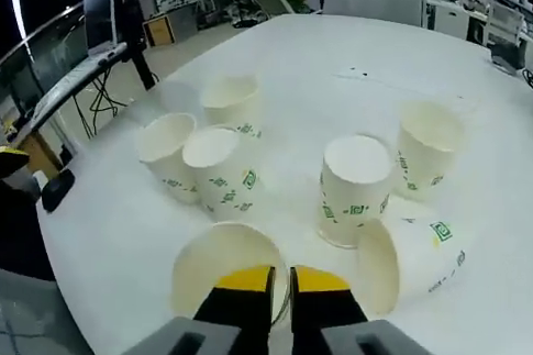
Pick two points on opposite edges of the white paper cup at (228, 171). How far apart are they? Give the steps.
Actual span ~ 5.2 cm
Endpoints: (195, 182), (252, 165)
Span in pixels = sqrt((252 - 195)**2 + (182 - 165)**2) = 59 px
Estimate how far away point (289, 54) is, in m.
0.548
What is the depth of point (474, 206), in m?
0.188
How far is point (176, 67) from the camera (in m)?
2.658
